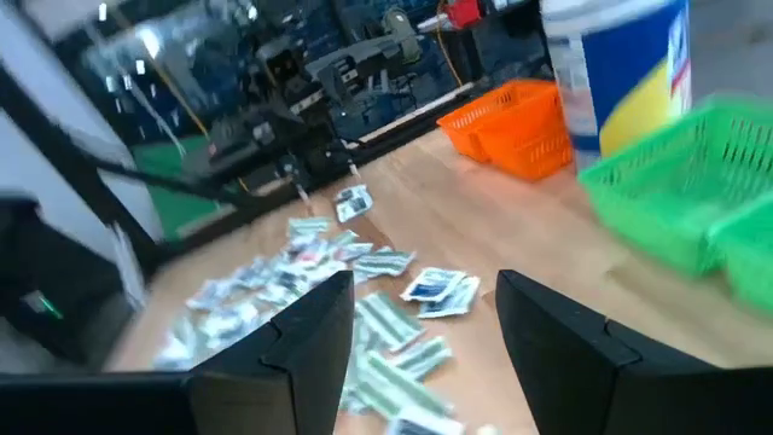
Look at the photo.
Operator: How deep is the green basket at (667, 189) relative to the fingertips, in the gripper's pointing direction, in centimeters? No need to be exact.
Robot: 25 cm.
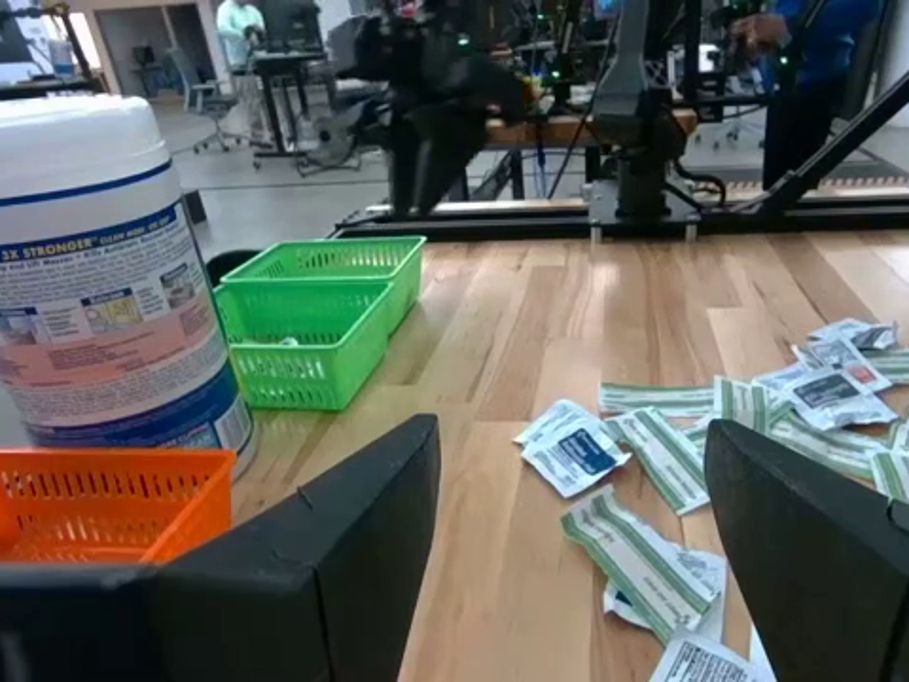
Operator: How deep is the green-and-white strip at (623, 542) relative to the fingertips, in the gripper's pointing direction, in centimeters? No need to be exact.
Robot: 16 cm.
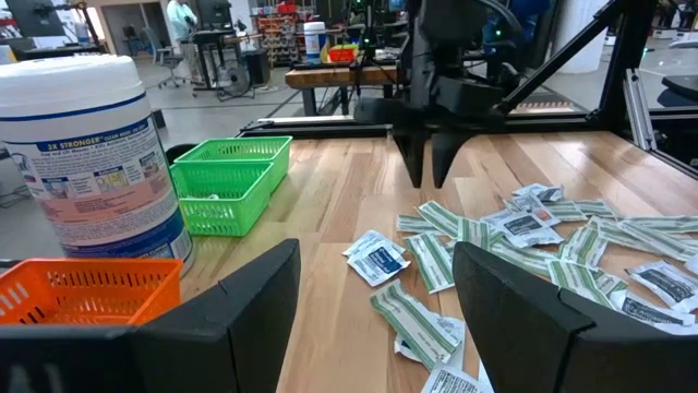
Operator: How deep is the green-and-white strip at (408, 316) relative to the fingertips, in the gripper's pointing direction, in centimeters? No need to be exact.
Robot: 15 cm.
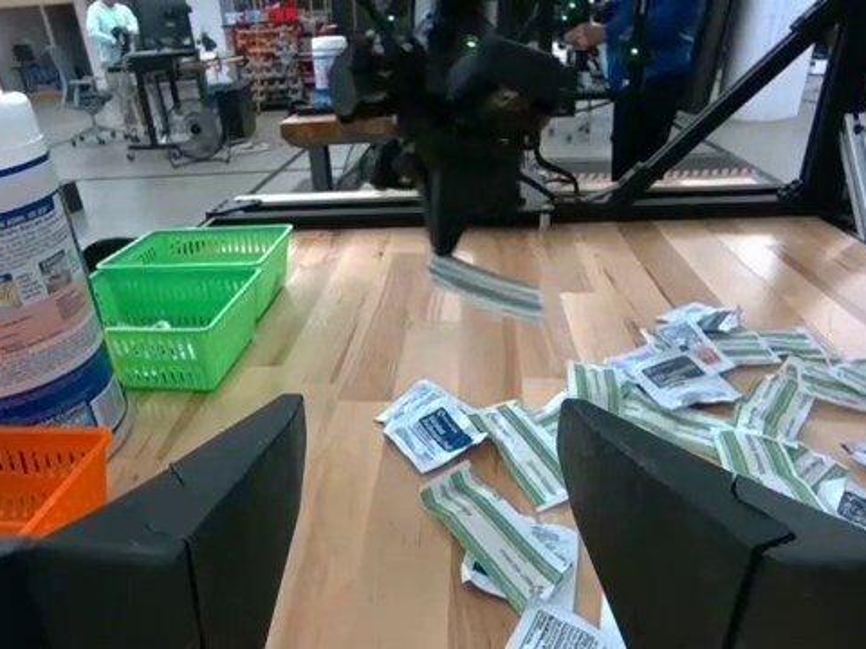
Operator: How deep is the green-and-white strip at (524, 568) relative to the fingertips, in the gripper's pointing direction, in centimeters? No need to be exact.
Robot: 12 cm.
